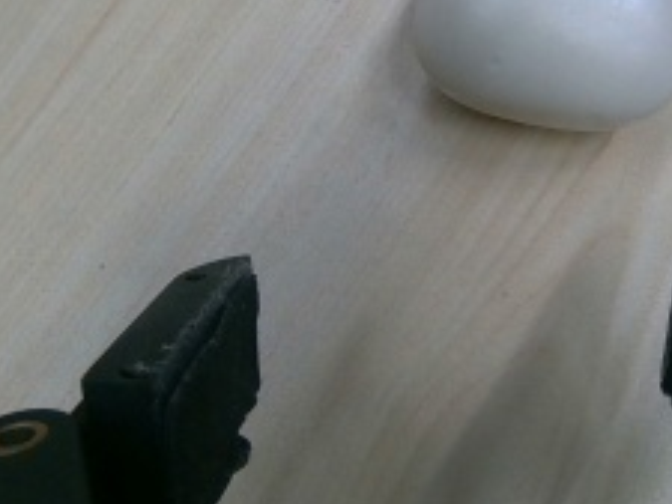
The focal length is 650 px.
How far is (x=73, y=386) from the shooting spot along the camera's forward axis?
14.0 cm

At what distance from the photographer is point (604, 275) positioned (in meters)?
0.127

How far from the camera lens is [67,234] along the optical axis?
0.147 metres

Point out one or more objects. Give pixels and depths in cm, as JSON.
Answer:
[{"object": "soap", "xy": [557, 13], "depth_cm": 10.7}]

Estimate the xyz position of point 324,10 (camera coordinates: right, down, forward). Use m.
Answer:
(-0.002, -0.055, 0.149)

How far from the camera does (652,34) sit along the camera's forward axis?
10.7 centimetres

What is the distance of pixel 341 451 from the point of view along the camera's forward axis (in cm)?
12.9

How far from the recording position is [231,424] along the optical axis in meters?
0.087

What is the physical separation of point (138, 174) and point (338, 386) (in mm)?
64

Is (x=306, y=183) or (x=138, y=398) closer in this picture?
(x=138, y=398)

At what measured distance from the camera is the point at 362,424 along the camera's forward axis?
0.130 metres

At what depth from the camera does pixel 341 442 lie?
0.425ft

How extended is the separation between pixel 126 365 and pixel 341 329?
6.7 centimetres

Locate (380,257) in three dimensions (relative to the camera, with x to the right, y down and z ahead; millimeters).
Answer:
(10, 1, 135)

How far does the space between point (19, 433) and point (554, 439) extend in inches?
3.69

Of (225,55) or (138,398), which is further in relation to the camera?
(225,55)

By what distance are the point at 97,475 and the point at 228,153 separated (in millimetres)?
87

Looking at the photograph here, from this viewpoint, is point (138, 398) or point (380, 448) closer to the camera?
point (138, 398)
